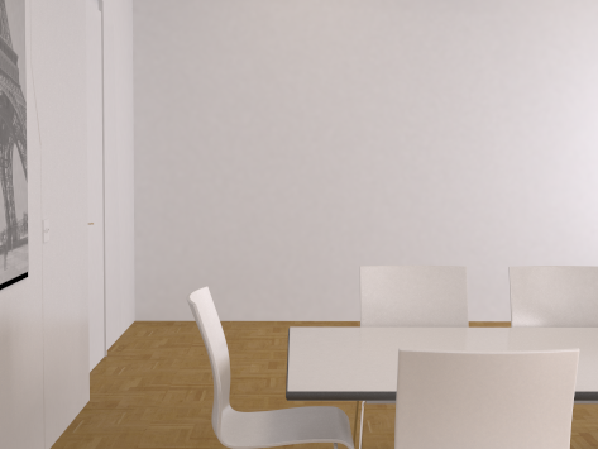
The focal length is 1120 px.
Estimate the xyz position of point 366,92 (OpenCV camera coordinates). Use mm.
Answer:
(554, -1085, 9248)

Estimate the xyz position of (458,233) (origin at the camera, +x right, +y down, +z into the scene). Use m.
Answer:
(1.33, 0.07, 9.33)

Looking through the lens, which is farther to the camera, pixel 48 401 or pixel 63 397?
pixel 63 397

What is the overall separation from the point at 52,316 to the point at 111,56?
320 cm

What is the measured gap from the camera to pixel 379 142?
30.4 feet

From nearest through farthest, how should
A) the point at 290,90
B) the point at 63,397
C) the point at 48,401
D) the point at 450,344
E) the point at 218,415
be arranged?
the point at 218,415 → the point at 450,344 → the point at 48,401 → the point at 63,397 → the point at 290,90

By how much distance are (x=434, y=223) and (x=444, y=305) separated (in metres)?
4.45

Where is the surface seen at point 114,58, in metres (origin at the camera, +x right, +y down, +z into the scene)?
(-1.36, -1.22, 8.29)

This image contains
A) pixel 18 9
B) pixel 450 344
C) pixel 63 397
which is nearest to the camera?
pixel 450 344

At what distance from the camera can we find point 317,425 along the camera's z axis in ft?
12.7

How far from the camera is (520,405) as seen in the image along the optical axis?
2.94m

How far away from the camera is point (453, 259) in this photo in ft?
30.7

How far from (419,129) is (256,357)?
103 inches

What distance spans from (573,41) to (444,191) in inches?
64.3

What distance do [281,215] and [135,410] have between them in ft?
11.2

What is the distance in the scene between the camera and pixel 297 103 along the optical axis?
9251mm

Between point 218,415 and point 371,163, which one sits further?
point 371,163

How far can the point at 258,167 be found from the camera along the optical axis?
9.29m

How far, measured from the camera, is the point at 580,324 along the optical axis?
4904mm

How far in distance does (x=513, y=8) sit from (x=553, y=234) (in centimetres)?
190

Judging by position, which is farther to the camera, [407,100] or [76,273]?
[407,100]

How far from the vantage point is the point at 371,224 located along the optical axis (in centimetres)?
932

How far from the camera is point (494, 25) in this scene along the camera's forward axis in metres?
9.21
